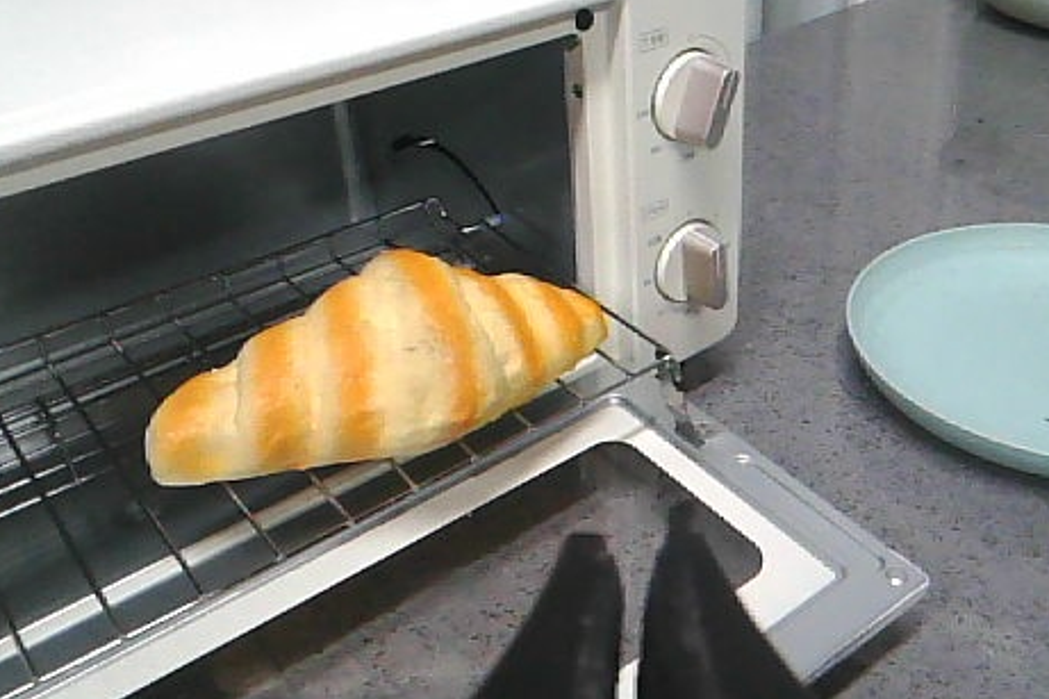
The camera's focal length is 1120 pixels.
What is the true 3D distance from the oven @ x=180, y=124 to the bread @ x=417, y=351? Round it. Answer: Around 10 centimetres
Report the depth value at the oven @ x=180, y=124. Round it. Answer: Around 31 centimetres
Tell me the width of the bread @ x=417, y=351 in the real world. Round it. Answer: Around 6 centimetres
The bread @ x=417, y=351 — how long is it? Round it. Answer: Around 14 centimetres
